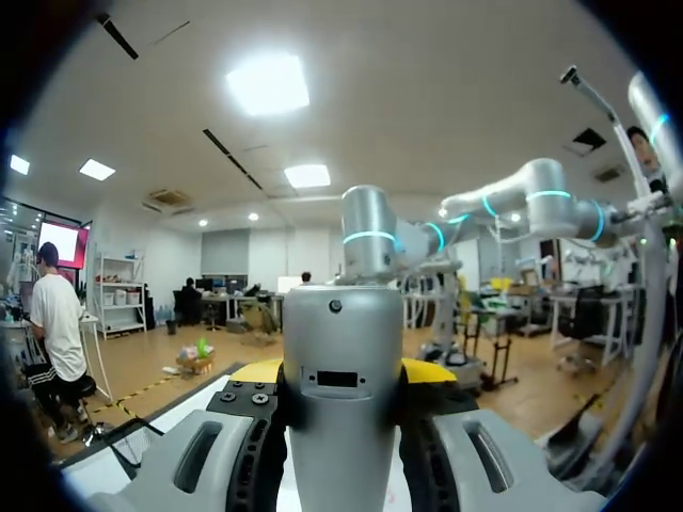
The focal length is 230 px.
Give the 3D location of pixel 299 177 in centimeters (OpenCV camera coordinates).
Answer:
(-71.5, -129.8, 316.9)

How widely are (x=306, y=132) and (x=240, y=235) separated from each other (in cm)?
372.5

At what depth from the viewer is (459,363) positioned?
65.09 inches

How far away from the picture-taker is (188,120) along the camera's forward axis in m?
1.482

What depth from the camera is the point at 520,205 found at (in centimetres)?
44.0

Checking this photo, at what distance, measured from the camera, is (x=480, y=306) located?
2039mm

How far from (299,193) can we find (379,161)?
5.360 ft

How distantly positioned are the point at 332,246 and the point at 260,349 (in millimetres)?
2662

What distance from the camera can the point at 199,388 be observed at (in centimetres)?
43.3

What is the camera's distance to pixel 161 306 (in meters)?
3.808

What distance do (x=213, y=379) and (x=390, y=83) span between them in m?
2.216

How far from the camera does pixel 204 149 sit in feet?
6.776

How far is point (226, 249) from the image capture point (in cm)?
505.4

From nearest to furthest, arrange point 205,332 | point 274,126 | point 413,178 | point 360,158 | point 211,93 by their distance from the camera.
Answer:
point 211,93 < point 274,126 < point 360,158 < point 413,178 < point 205,332

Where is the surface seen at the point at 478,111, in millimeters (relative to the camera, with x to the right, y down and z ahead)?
(1314, -1527, 1588)

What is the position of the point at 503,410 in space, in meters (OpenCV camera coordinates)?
(1.202, 1.126, 1.151)

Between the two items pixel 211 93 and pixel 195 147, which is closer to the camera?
pixel 211 93

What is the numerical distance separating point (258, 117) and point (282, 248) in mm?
3458

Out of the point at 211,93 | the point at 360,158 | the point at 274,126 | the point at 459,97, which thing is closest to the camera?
the point at 211,93

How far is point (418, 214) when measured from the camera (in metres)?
4.826

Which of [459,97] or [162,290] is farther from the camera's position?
[162,290]

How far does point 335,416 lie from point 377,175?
3.512 m

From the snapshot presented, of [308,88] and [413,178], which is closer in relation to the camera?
[308,88]
